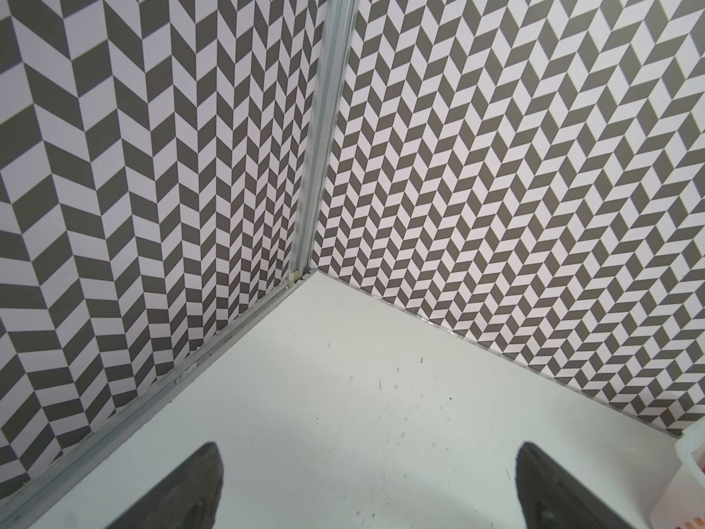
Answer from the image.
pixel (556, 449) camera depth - 38cm
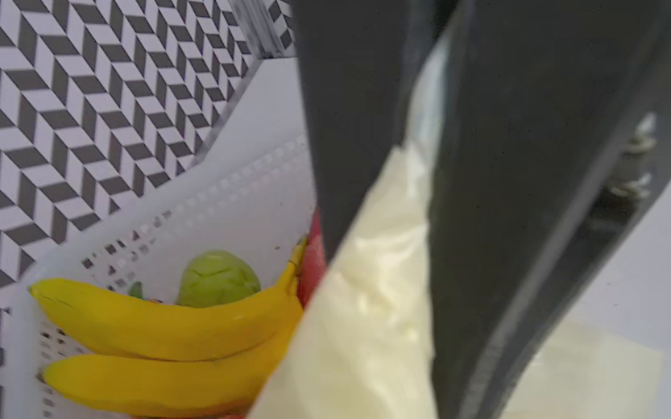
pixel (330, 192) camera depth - 7cm
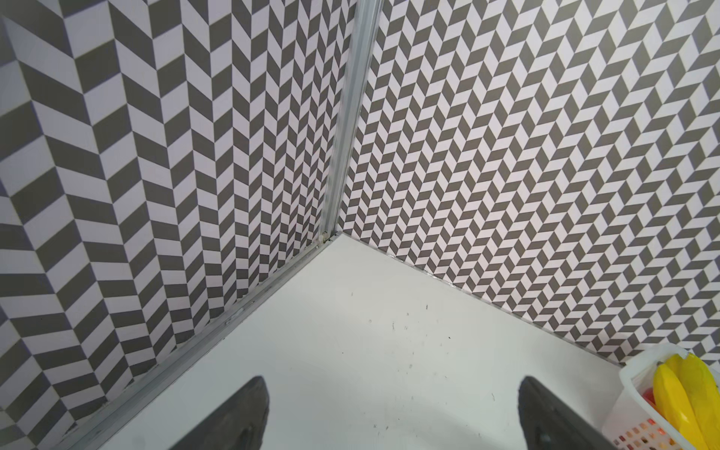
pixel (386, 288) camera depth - 52cm
